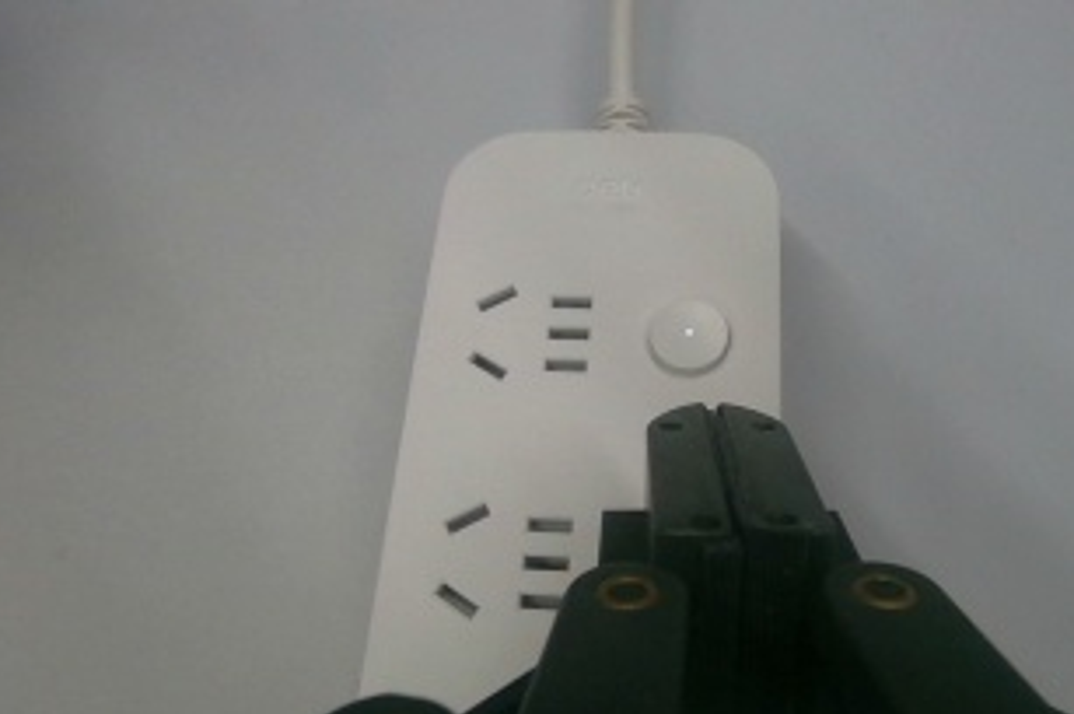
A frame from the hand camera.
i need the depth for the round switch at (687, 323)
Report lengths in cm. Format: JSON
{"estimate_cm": 13.9}
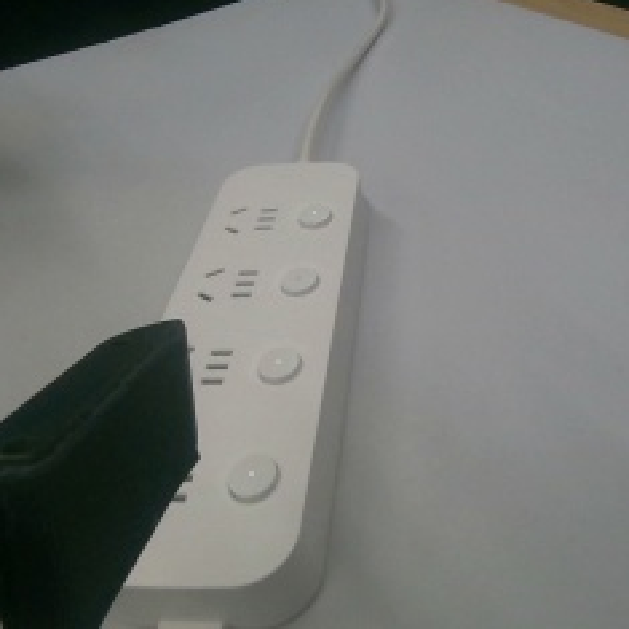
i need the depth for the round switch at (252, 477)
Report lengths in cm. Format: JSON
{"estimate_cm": 16.9}
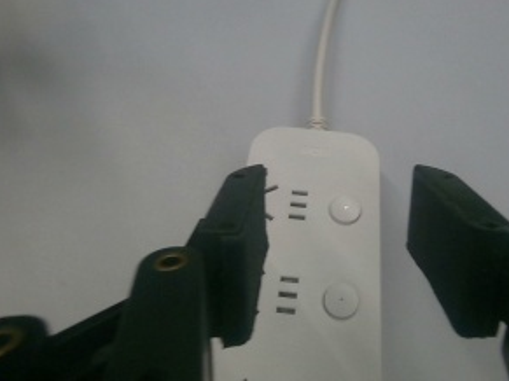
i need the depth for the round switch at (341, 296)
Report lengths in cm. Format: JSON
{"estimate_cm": 15.7}
